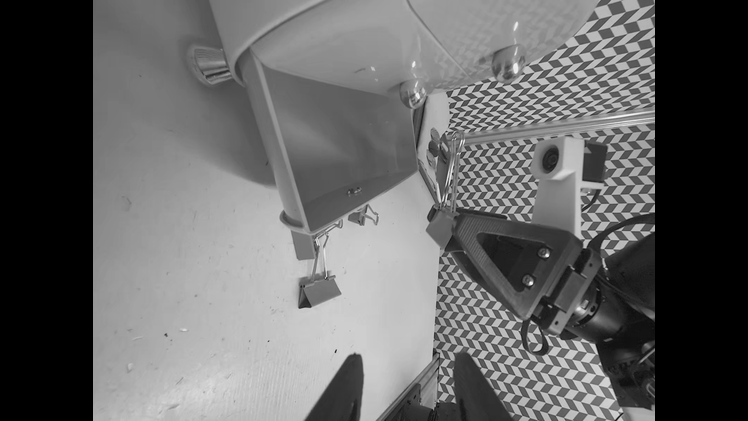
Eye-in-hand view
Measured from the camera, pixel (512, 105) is sixty-eight centimetres away.
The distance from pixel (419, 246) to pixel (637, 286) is forty-seven centimetres.
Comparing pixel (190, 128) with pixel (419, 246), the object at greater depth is pixel (419, 246).
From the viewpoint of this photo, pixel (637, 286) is seventeen centimetres away.
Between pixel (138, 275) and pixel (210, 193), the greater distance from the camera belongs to pixel (210, 193).
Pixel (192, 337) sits nineteen centimetres from the camera.
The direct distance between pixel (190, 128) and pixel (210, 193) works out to five centimetres.
